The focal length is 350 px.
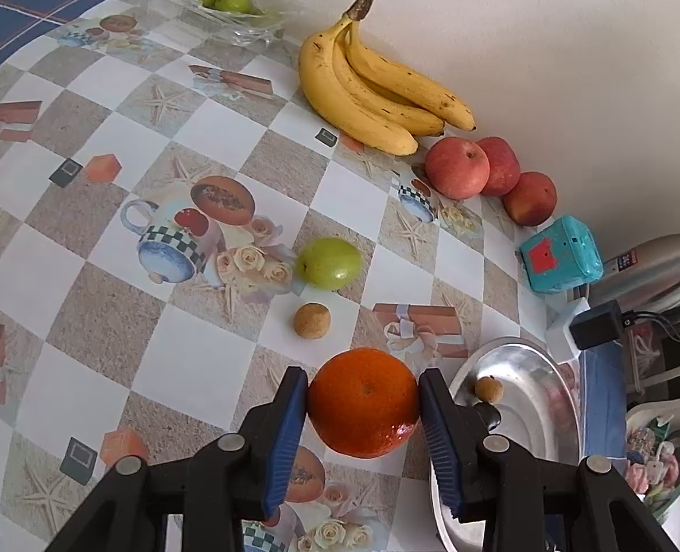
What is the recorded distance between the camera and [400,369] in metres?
0.114

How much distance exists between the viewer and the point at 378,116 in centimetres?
33.6

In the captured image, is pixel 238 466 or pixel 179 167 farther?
pixel 179 167

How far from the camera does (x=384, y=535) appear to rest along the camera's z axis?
20.6 centimetres

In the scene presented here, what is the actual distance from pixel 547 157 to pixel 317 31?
38.0 centimetres

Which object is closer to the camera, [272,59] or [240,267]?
[240,267]

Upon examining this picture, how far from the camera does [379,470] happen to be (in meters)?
0.228

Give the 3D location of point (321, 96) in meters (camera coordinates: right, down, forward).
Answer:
(-0.021, -0.181, 0.324)

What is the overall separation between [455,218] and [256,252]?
0.762 ft

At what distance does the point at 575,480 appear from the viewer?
0.059 m

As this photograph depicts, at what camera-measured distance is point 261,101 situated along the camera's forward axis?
0.316m

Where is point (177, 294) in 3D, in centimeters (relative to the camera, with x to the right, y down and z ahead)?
(-10.8, 1.2, 21.6)

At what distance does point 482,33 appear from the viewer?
1.107ft

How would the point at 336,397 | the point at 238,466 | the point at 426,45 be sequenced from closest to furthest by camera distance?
the point at 238,466 < the point at 336,397 < the point at 426,45

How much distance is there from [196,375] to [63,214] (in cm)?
15.2

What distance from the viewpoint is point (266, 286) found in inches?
9.78

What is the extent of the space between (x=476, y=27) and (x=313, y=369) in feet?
1.407

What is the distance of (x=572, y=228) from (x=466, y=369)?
0.241 m

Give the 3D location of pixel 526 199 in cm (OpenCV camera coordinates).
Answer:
(24.8, -10.5, 41.7)

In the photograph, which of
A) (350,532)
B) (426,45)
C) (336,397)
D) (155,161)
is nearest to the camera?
(336,397)

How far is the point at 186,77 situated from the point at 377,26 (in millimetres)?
245

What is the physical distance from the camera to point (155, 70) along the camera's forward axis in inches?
10.58

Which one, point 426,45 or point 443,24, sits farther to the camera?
point 426,45
